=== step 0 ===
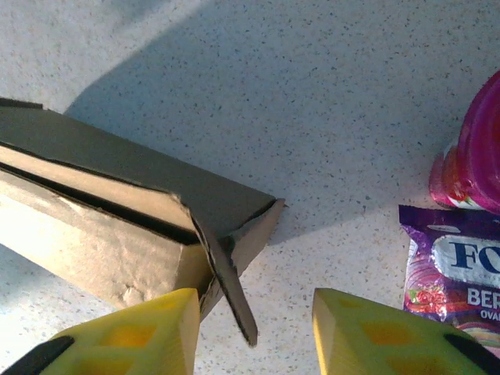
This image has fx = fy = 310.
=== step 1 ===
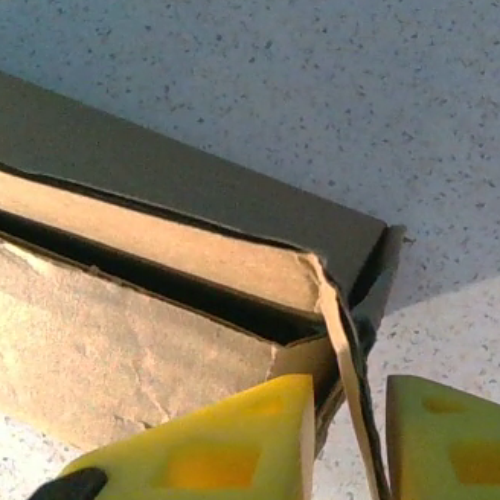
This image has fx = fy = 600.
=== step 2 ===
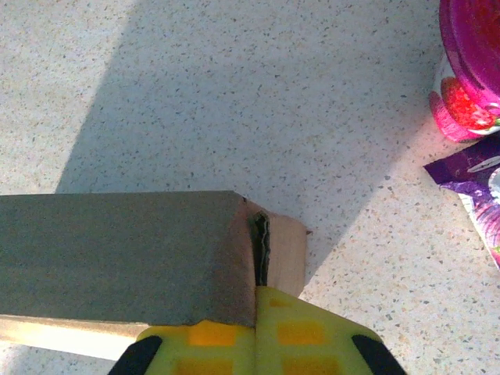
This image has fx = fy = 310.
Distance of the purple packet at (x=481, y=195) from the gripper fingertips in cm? 18.7 cm from the fingertips.
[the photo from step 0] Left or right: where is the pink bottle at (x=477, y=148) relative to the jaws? From what I can see, right.
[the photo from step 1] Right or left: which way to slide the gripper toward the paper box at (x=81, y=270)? The paper box at (x=81, y=270)? left.
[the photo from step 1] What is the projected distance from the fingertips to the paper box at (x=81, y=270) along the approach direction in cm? Around 2.1 cm forward.
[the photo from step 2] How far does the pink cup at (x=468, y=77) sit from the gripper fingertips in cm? It measures 15.2 cm.
